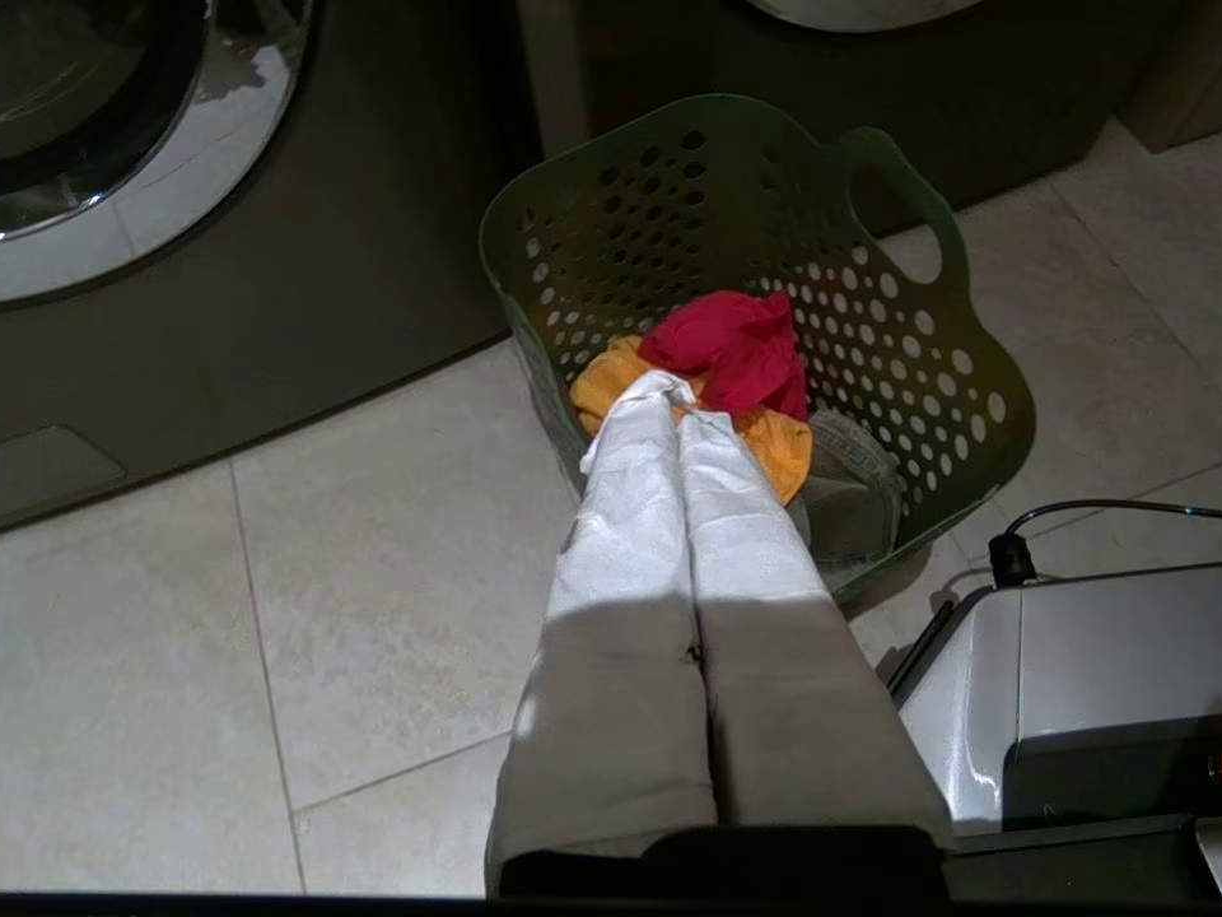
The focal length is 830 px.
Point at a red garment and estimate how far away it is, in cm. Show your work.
Position in the image: (724, 339)
Edge pixels: (643, 358), (798, 355)
Apparent size = √((798 − 643)² + (358 − 355)²) = 155 px
Actual size ≈ 13.8 cm
Distance from the camera = focal length × actual size ÷ apparent size = 830 × 13.8 ÷ 155 = 73.9 cm
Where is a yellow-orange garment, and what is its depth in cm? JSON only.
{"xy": [775, 434], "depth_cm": 71.3}
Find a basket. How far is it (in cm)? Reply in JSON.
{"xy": [695, 205], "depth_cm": 73.0}
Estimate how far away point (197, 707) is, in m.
0.76
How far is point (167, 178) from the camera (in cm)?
58.6
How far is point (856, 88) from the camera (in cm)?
72.0
